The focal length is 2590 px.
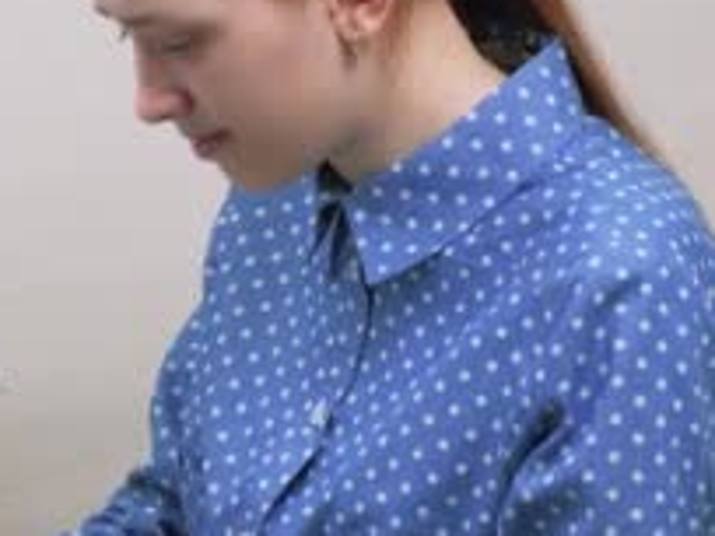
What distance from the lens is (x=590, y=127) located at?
1.38 m

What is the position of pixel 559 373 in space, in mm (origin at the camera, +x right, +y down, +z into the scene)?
(97, 51, 1260)

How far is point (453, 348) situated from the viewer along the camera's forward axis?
1.33 m

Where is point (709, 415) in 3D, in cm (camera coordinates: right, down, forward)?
(17, 7, 124)

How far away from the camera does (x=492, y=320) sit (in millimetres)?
1312

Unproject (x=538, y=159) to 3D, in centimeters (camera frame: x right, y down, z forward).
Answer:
(9, -6, 134)

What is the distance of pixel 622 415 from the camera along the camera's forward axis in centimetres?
122

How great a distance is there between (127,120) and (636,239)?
0.85 meters

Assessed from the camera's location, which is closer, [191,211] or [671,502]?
[671,502]

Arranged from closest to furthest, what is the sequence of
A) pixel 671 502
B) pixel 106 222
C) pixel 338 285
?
pixel 671 502, pixel 338 285, pixel 106 222

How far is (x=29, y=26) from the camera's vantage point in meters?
1.99

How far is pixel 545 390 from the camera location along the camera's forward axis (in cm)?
127

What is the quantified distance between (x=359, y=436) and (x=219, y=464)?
122 mm

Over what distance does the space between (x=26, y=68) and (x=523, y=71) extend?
0.72 metres

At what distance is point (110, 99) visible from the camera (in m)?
2.04

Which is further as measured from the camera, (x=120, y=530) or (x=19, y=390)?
(x=19, y=390)

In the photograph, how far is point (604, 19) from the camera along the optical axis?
2.27 m

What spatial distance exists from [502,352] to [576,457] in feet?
0.30

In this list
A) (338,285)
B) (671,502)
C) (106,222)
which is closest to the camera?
(671,502)

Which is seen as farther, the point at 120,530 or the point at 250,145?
the point at 120,530

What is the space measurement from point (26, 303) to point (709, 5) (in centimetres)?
68

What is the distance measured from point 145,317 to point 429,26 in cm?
79

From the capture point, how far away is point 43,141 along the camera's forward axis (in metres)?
2.03
